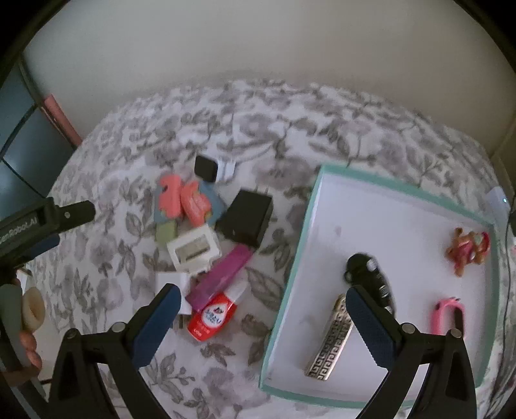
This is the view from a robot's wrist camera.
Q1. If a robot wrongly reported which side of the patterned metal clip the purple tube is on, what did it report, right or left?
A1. right

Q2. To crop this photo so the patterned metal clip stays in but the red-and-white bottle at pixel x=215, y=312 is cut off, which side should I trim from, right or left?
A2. left

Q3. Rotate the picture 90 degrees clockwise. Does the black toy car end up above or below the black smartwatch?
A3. below

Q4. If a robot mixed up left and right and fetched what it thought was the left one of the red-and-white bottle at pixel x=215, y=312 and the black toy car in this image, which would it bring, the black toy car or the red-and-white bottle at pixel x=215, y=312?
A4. the black toy car

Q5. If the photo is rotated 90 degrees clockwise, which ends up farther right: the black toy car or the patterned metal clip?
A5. the black toy car

